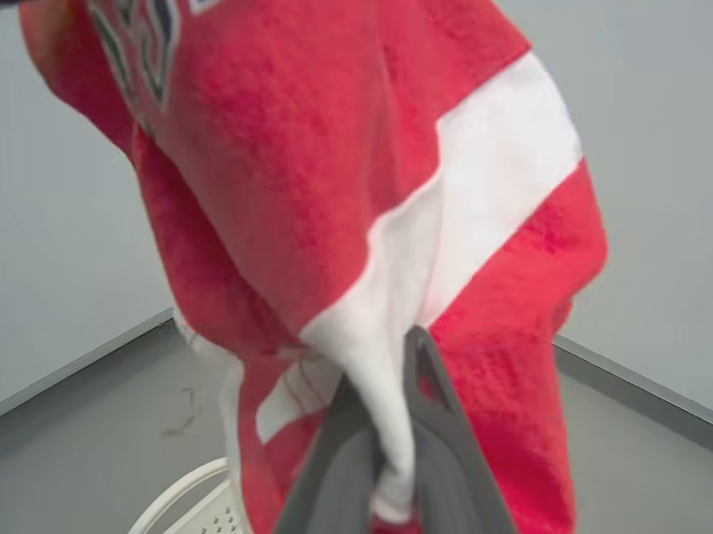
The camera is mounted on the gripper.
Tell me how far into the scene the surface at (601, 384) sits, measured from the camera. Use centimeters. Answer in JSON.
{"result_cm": 65.2}
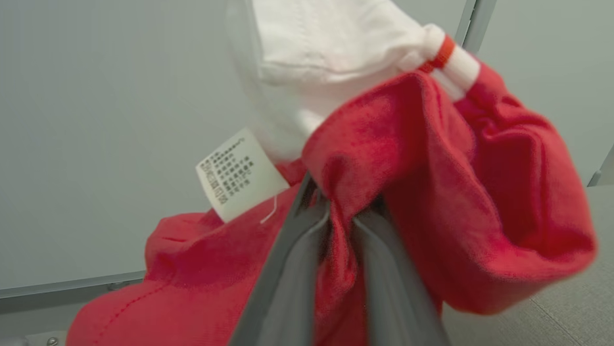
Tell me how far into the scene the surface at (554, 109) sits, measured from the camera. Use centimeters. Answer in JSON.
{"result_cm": 89.3}
